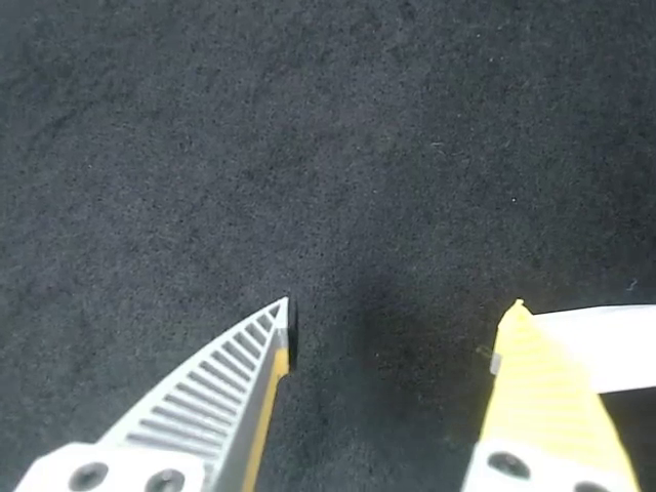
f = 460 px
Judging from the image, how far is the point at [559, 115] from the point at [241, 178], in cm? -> I get 10.7 cm.
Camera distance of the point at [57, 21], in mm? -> Looks like 165 mm.
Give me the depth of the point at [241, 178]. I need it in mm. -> Somewhere near 159 mm.
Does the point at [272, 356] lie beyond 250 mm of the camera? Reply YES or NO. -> NO.
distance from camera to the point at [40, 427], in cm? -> Roughly 15.8 cm.
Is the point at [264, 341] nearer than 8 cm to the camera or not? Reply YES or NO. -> NO.
